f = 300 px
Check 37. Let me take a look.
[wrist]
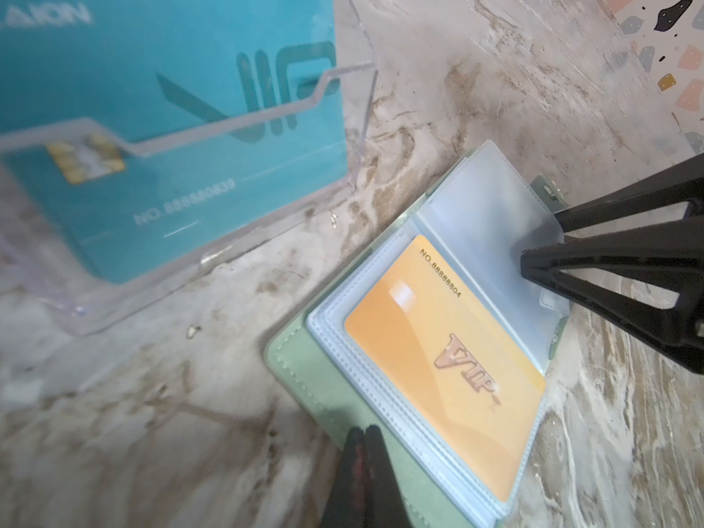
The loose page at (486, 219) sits one hundred fifty-five millimetres from the camera.
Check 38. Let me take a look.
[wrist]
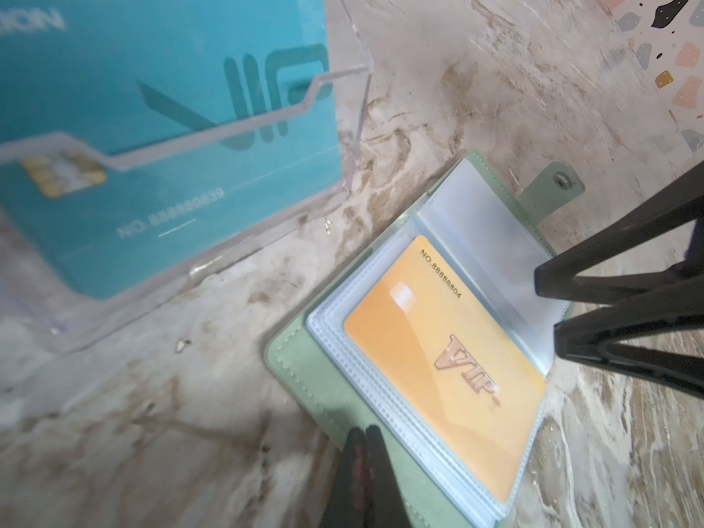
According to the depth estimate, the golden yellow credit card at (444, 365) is one hundred ten millimetres from the camera.
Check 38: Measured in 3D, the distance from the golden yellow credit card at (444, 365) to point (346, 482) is fifty-six millimetres.
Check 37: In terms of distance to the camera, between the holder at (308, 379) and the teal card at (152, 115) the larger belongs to the holder.
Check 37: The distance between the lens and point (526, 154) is two hundred thirteen millimetres.
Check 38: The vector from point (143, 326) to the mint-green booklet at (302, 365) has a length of forty-seven millimetres.
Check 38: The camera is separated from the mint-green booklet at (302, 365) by ninety-seven millimetres.
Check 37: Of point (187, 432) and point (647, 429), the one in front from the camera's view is point (187, 432).
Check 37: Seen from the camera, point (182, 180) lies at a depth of eighty-one millimetres.
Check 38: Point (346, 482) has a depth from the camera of seventy millimetres.
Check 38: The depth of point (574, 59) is three hundred twenty-six millimetres.
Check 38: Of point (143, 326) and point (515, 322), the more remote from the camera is point (515, 322).
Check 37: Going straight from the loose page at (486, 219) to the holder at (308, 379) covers one hundred eighteen millimetres.
